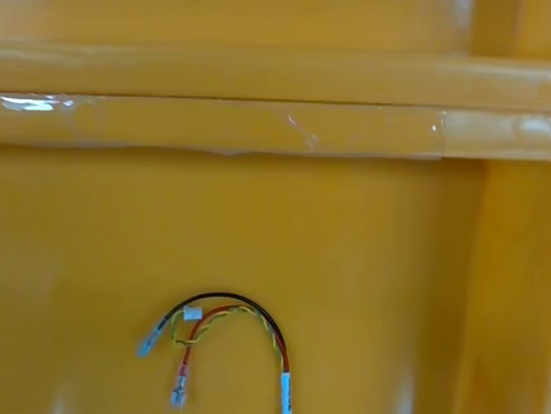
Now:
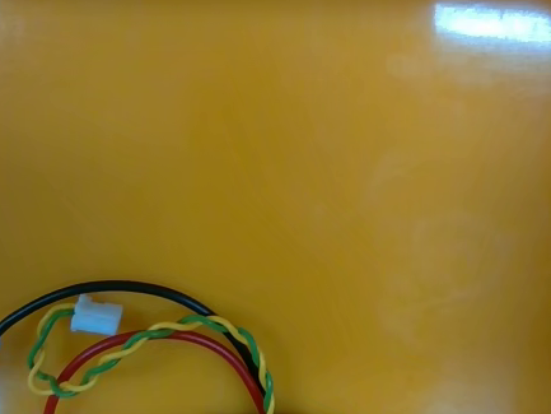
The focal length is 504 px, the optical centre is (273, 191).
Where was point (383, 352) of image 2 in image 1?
[341, 306]
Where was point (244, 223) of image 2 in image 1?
[283, 252]
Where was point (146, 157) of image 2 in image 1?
[245, 227]
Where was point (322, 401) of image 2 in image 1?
[315, 327]
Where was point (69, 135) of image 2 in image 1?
[215, 219]
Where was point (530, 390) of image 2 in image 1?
[406, 324]
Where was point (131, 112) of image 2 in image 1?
[239, 210]
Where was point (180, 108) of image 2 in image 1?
[258, 209]
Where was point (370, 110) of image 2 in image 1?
[333, 208]
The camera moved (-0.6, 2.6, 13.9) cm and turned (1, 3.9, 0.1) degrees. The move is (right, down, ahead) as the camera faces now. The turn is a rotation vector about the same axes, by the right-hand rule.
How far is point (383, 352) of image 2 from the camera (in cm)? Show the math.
Same point in image 1: (341, 306)
Lens distortion: small
Corrected for the turn = (341, 306) rotated by (-1, -3.9, -0.1) degrees = (307, 314)
Parallax in x = 307 - 383 = -76 px
Pixels from centre = 307 - 273 = 34 px
Depth = (focal length * move right - pixels from centre * move ahead) / parallax = (504 * (-0.6) - 34 * 13.9) / (-76) = (-302.4 - 472.6) / (-76) = -775 / (-76) = 10.2 cm
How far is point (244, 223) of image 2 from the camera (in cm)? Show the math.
Same point in image 1: (283, 252)
Lens distortion: small
Corrected for the turn = (283, 252) rotated by (-1, -3.9, -0.1) degrees = (249, 261)
Parallax in y = 261 - 223 = 38 px
Pixels from centre = 261 - 191 = 70 px
Depth = (focal length * move down - pixels from centre * move ahead) / parallax = (504 * 2.6 - 70 * 13.9) / 38 = (1310.4 - 973) / 38 = 337.4 / 38 = 8.9 cm
